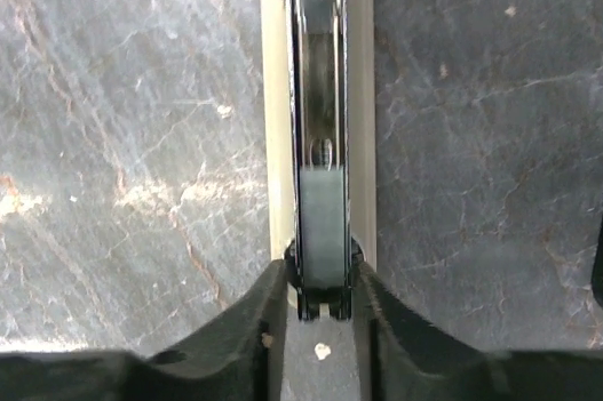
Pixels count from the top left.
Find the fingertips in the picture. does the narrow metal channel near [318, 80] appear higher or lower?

higher

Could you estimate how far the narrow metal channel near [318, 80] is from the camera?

11.9cm

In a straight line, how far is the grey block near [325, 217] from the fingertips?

2.6cm

